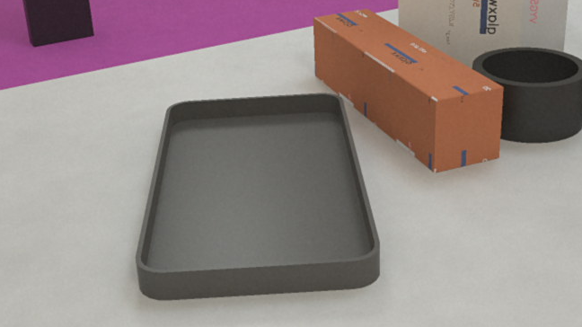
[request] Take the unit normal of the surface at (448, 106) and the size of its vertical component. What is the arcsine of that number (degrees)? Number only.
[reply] 0
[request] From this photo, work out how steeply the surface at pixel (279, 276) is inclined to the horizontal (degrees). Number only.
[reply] 90
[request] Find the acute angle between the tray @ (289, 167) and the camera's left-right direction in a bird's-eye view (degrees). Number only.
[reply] 87
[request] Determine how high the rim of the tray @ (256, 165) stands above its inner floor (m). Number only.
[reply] 0.017
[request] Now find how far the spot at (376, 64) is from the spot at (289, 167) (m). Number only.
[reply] 0.117
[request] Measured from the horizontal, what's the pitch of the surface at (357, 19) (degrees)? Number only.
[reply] 0
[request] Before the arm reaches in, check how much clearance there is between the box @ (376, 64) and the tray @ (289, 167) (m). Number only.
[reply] 0.019
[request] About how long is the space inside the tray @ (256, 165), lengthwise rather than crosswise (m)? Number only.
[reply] 0.257
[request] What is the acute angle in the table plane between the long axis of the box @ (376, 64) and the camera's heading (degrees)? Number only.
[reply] 20
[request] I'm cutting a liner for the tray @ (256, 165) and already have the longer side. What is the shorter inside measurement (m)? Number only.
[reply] 0.143
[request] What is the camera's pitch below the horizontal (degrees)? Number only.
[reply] 27
